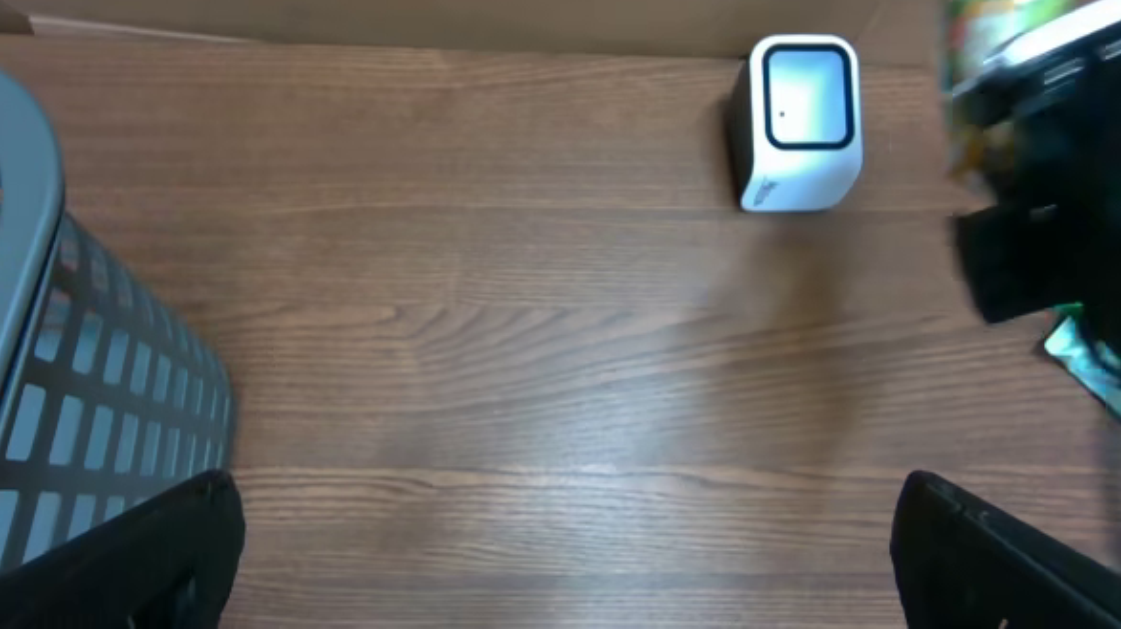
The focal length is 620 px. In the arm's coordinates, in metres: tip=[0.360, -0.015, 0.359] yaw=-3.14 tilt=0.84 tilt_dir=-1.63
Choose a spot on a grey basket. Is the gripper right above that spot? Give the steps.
Grey basket: pixel (88, 408)
Spot straight below the gripper: (516, 527)
Offset right in the image: about -0.184 m
Offset up in the image: about 0.042 m
Image right, in the arm's axes = (cos(yaw), sin(yaw)) = (cos(-3.14), sin(-3.14)) = (-1.000, -0.002)
Image up, in the arm's axes = (-sin(yaw), cos(yaw)) = (0.002, -1.000)
Move = offset right * image right + offset up * image up = -0.184 * (-1.000, -0.002) + 0.042 * (0.002, -1.000) = (0.184, -0.042) m
New position = tip + move = (0.360, -0.015) + (0.184, -0.042) = (0.544, -0.057) m
Distance to move = sqrt(0.184^2 + (-0.042)^2) = 0.189 m
Lined up (within 0.02 m)? 0.189 >= 0.02, so no
